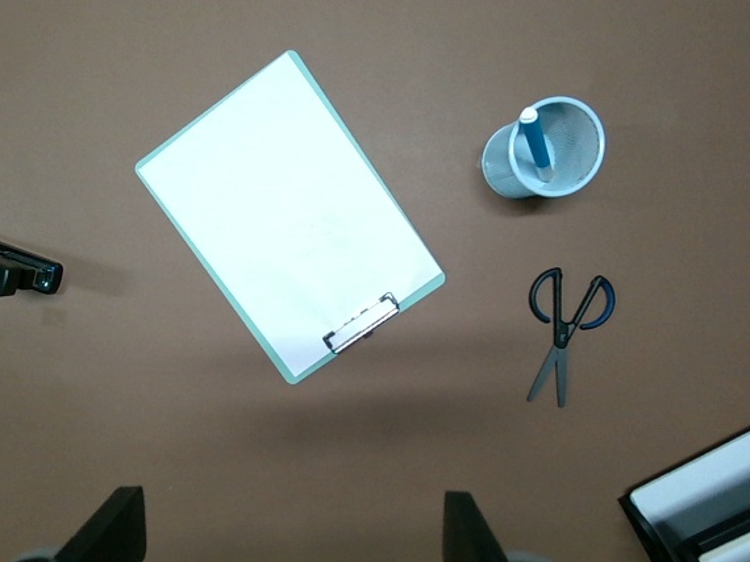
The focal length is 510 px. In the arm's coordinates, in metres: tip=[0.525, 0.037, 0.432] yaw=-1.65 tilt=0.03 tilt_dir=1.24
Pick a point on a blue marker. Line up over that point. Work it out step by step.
Blue marker: at (529, 121)
Where the gripper would land: (328, 329)
Offset right in the image ~ 0.183 m
Offset up in the image ~ 0.200 m
Image right, in the arm's axes = (cos(yaw), sin(yaw)) = (cos(-1.65), sin(-1.65)) = (-0.079, -0.997)
Image up, in the arm's axes = (-sin(yaw), cos(yaw)) = (0.997, -0.079)
Move = offset right * image right + offset up * image up = 0.183 * (-0.079, -0.997) + 0.200 * (0.997, -0.079) = (0.185, -0.198) m
Goal = tip + move = (0.525, 0.037) + (0.185, -0.198) = (0.710, -0.161) m
Distance to move = sqrt(0.185**2 + (-0.198)**2) = 0.271 m
Lined up to begin with (within 0.02 m)? 0.271 >= 0.02, so no
